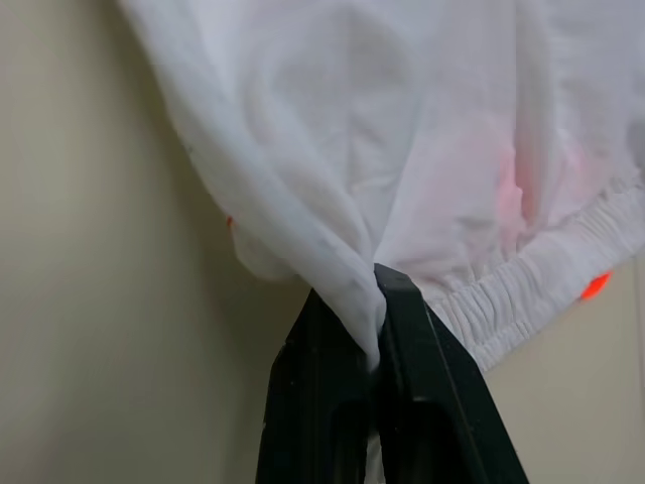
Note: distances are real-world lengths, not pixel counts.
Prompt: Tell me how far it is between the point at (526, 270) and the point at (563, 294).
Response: 1.6 cm

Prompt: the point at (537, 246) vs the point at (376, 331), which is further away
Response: the point at (537, 246)

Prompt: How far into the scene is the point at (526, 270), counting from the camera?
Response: 11.2 cm

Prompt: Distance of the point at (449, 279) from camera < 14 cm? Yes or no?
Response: yes

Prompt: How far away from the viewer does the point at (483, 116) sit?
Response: 10.9 cm

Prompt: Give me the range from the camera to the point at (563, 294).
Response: 11.7 cm

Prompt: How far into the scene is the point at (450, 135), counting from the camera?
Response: 10.3 cm

